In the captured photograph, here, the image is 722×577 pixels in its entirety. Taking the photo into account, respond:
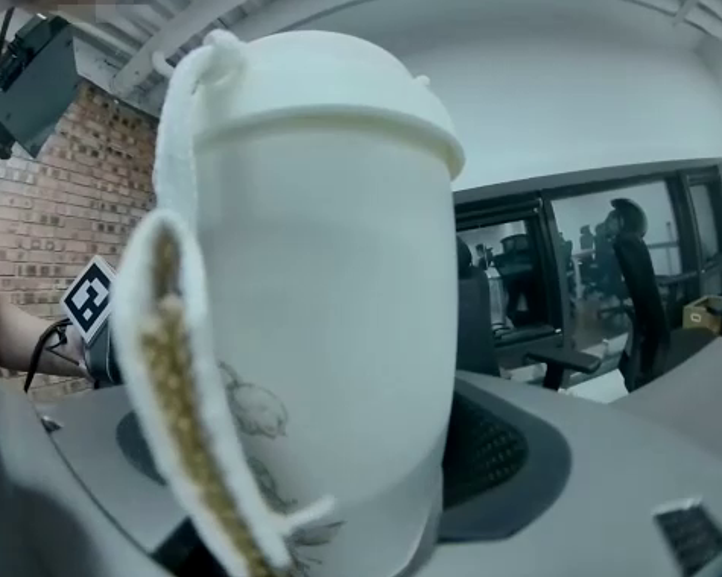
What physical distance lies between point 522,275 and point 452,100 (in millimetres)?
1132

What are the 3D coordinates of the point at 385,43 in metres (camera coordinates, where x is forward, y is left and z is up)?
(1.021, -0.219, 1.617)

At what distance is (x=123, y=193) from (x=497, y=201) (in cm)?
215.3

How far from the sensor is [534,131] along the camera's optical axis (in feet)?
3.02

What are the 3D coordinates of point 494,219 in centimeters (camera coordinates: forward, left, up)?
(126.3, -82.0, 39.4)

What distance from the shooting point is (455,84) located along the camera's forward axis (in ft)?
3.22

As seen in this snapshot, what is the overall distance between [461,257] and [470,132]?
0.74 m

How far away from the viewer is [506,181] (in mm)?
978

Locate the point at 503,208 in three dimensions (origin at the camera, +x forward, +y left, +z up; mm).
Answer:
(1229, -873, 452)

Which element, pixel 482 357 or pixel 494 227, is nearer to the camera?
pixel 482 357

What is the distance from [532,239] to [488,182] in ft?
1.83

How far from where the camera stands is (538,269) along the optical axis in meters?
1.28

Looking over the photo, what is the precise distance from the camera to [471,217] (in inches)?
50.46

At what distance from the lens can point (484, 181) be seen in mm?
1007

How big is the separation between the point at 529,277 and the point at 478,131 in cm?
93.4

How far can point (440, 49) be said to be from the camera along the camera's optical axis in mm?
962

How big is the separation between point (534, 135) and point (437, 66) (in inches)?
28.09

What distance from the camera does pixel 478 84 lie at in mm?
953

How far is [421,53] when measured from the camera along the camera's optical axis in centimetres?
98.9
